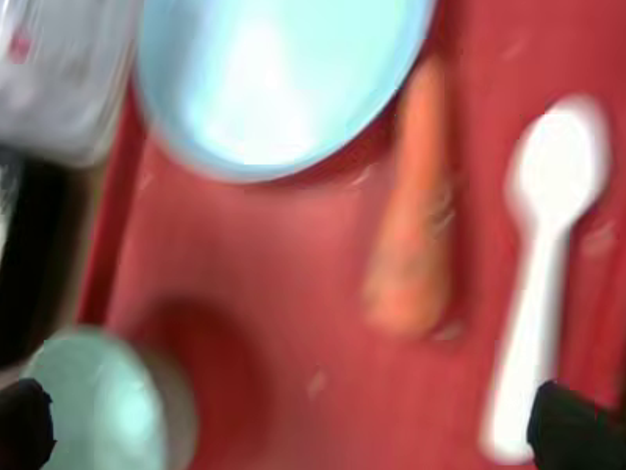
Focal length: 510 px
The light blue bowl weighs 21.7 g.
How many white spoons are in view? One spoon
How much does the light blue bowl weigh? 21.7 g
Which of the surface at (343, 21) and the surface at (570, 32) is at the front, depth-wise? the surface at (570, 32)
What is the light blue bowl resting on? The light blue bowl is on a red surface.
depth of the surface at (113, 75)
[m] approximately 0.331 m
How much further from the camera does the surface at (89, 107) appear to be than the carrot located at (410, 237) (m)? approximately 0.085 m
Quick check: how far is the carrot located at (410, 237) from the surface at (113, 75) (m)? approximately 0.227 m
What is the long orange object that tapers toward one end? A carrot
